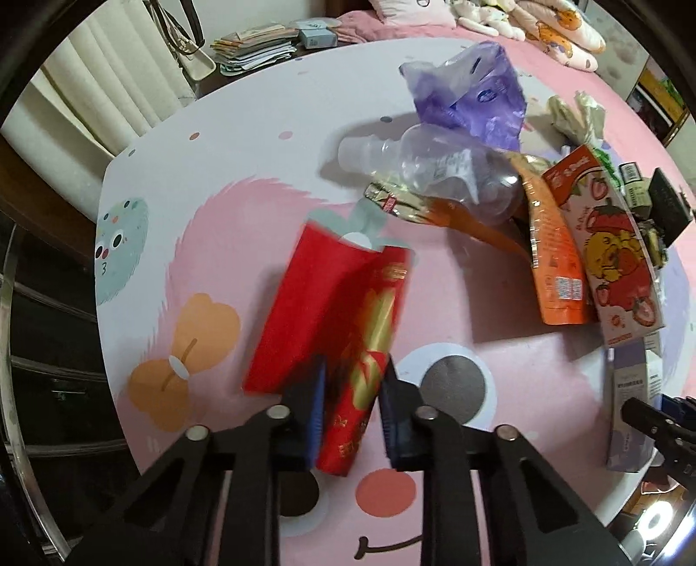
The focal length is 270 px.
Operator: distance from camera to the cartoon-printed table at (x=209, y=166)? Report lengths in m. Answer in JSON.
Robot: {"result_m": 0.192}
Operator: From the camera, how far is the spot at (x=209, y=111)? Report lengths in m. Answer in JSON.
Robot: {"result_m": 0.225}
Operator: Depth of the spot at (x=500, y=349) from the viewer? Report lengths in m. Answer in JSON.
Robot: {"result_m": 0.135}
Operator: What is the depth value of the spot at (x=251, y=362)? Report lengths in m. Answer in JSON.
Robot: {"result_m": 0.142}
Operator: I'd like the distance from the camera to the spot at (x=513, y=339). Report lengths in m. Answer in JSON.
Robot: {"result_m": 0.136}
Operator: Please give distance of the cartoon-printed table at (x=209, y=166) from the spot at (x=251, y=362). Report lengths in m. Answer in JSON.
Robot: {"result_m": 0.171}
